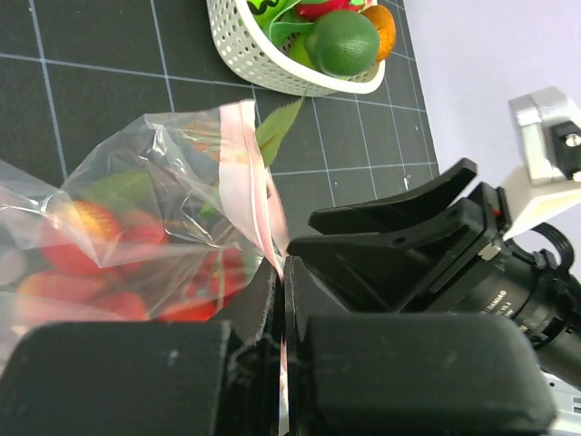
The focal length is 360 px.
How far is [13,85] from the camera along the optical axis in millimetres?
267

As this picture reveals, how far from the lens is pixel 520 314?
20.2 centimetres

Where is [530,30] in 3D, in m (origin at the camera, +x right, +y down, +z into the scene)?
(0.425, -0.337, 0.627)

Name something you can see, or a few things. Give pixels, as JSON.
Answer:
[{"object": "pinkish zipper strip", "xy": [243, 173]}]

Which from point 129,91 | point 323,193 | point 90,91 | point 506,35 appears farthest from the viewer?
point 506,35

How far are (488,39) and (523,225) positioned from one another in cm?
66.1

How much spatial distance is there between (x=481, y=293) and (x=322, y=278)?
0.094 metres

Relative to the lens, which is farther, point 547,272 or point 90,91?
point 90,91

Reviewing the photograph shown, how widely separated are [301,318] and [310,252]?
5.89 inches

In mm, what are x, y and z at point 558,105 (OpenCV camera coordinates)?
(119, -51, 157)

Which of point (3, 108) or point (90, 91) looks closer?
point (3, 108)

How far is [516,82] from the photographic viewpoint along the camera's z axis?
654 millimetres

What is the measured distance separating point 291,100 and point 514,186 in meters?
0.332

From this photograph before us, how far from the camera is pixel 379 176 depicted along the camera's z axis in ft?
1.904

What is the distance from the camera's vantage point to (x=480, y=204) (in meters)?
0.186

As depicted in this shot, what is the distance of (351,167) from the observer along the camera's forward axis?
1.754ft

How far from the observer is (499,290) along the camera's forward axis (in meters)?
0.200

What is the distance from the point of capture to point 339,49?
0.357m
